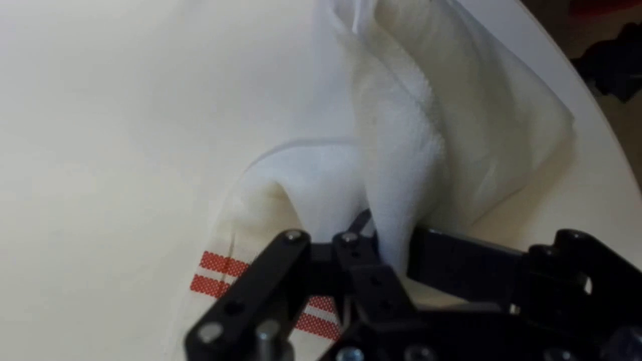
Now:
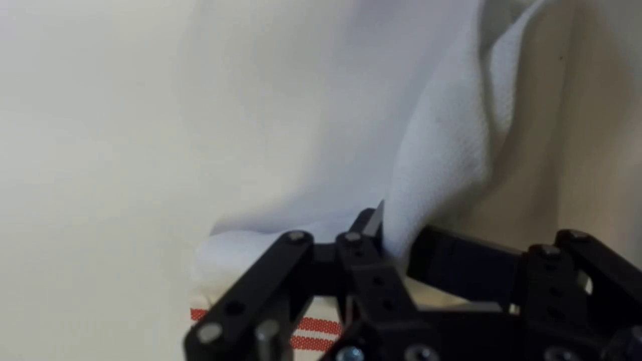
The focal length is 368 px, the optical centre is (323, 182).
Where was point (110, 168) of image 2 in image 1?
[28, 166]
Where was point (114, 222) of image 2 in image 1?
[10, 223]
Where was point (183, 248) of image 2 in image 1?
[83, 268]
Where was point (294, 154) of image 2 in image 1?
[231, 204]
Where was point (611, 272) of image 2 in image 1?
on the gripper
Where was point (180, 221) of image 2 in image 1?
[90, 239]
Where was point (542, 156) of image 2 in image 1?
hidden
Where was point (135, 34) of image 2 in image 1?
[107, 49]
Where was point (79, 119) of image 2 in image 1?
[10, 108]
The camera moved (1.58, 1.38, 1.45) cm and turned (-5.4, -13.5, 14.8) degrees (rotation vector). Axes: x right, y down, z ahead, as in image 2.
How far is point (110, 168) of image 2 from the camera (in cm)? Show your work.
In image 1: (28, 166)
Lens distortion: small
Without the rotation = (28, 166) rotated by (5.4, 13.5, -14.8) degrees = (150, 191)
Parallax in x = 150 - 110 = 40 px
Pixels from centre = 150 - 323 = -173 px
Depth = (focal length × move right - pixels from centre × move ahead) / parallax = (368 × 1.58 - (-173) × 1.45) / 40 = (581.44 - (-250.85)) / 40 = 832.29 / 40 = 20.8 cm
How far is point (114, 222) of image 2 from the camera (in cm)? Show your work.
In image 1: (10, 223)
Lens distortion: small
Without the rotation = (10, 223) rotated by (5.4, 13.5, -14.8) degrees = (151, 241)
Parallax in x = 151 - 114 = 37 px
Pixels from centre = 151 - 323 = -172 px
Depth = (focal length × move right - pixels from centre × move ahead) / parallax = (368 × 1.58 - (-172) × 1.45) / 37 = (581.44 - (-249.4)) / 37 = 830.84 / 37 = 22.5 cm
